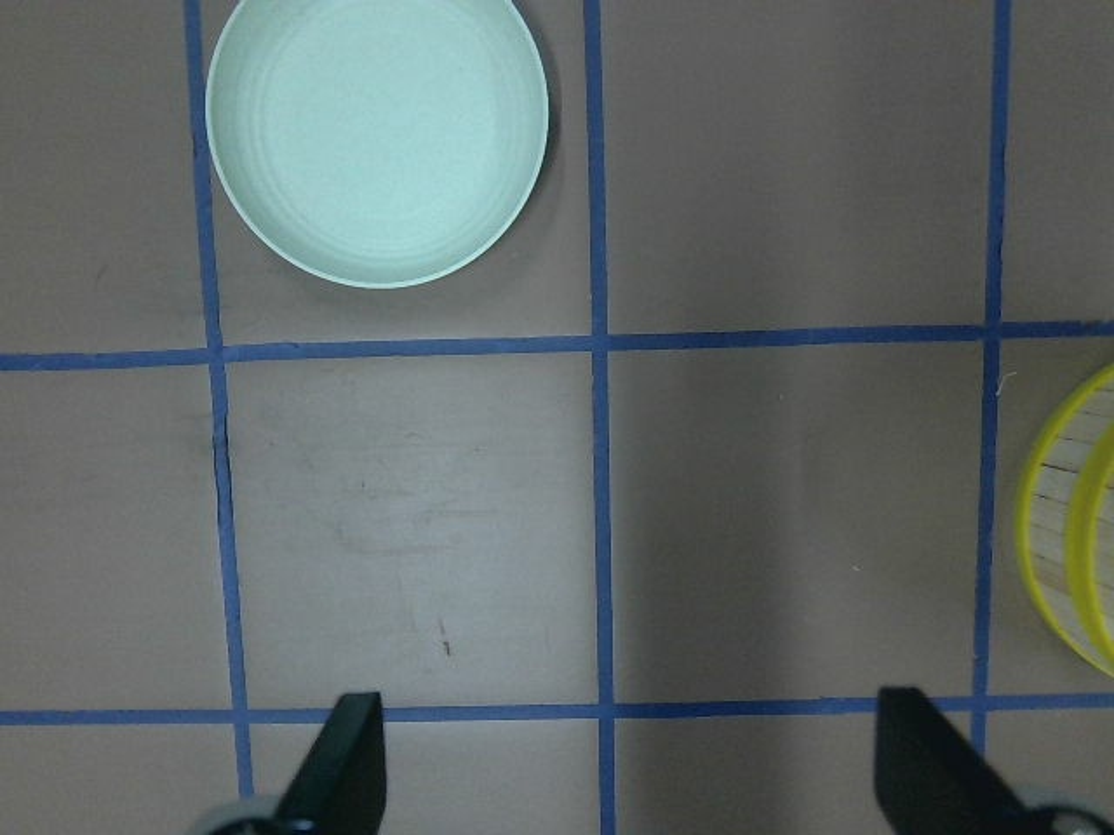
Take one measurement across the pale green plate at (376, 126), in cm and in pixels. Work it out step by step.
Physical span ≈ 19.4 cm
Opposite edges: (211, 143), (545, 143)
Span in the image = 545 - 211 = 334 px
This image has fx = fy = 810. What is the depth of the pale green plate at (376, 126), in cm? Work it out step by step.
Depth = focal length × physical span / span in the image = 810 × 19.4 / 334 = 47.0 cm
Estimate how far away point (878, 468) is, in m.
0.507
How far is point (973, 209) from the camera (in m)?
0.489
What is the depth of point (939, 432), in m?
0.503
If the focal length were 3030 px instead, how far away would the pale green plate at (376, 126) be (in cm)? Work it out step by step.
Depth = focal length × physical span / span in the image = 3030 × 19.4 / 334 = 176.0 cm
